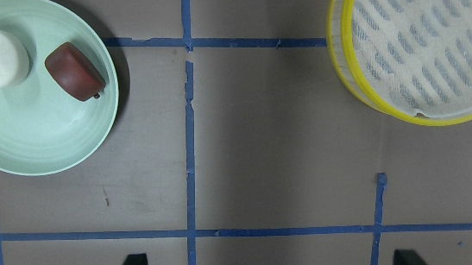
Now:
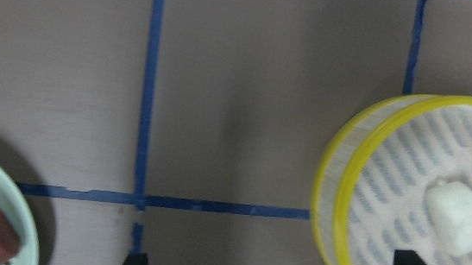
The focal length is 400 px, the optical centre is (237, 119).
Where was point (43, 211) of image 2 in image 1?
[117, 59]
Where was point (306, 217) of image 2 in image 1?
[324, 44]
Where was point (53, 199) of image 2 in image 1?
[123, 48]
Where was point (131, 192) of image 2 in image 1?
[181, 36]
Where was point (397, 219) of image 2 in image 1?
[400, 32]
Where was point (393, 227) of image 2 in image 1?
[397, 39]
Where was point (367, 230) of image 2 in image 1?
[374, 44]
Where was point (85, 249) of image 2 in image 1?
[153, 86]
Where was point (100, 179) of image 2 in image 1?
[156, 29]
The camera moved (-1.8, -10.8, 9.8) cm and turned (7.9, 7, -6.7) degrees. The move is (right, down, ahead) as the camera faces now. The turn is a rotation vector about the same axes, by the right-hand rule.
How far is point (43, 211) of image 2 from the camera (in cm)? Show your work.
In image 1: (117, 59)
Lens distortion: small
With the camera's turn undone = (117, 59) rotated by (-7.9, -7, 6.7) degrees = (69, 96)
Shift in y = 96 - 211 = -115 px
Pixels from centre = 96 - 119 = -23 px
Depth = (focal length · move down - pixels from centre · move ahead) / shift = (400 · (-10.8) - (-23) · 9.8) / (-115) = (-4320 - (-225.4)) / (-115) = -4094.6 / (-115) = 35.6 cm
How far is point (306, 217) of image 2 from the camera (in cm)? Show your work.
In image 1: (324, 44)
Lens distortion: small
With the camera's turn undone = (324, 44) rotated by (-7.9, -7, 6.7) degrees = (278, 108)
Shift in y = 108 - 217 = -109 px
Pixels from centre = 108 - 119 = -11 px
Depth = (focal length · move down - pixels from centre · move ahead) / shift = (400 · (-10.8) - (-11) · 9.8) / (-109) = (-4320 - (-107.8)) / (-109) = -4212.2 / (-109) = 38.6 cm
